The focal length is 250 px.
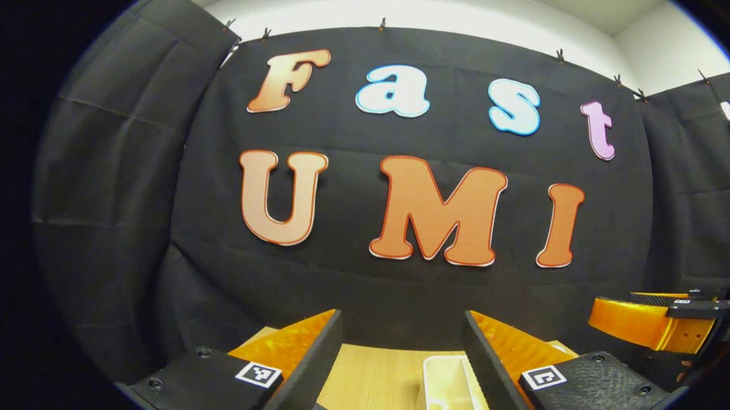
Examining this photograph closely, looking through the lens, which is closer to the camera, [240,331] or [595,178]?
[595,178]

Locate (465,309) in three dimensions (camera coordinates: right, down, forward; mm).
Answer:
(311, 381, 688)

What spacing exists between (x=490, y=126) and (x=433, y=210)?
36.9 cm

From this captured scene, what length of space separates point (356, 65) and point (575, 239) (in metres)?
1.05

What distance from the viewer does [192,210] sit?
837 millimetres

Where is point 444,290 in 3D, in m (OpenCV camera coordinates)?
(0.238, 0.301, 0.701)

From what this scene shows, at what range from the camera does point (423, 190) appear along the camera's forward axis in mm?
704

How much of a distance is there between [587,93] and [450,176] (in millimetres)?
834

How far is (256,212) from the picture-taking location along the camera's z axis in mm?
791

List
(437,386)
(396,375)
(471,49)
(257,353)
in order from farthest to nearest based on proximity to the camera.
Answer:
(471,49) > (396,375) > (437,386) > (257,353)

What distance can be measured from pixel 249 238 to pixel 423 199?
1.971ft

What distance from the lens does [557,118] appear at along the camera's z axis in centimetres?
66.2

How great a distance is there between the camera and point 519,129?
26.41 inches

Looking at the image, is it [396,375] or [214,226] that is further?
[214,226]

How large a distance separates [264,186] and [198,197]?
0.34 meters

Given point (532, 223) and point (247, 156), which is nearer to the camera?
point (532, 223)

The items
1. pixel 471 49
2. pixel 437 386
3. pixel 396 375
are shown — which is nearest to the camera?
pixel 437 386

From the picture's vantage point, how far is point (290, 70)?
0.82 m

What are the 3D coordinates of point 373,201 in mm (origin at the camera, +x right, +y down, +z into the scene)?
(23, -12, 728)

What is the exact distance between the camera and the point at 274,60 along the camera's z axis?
83.8 centimetres

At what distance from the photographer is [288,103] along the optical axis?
2.637ft

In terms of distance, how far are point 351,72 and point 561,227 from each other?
952 millimetres

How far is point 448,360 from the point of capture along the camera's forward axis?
43.5 cm
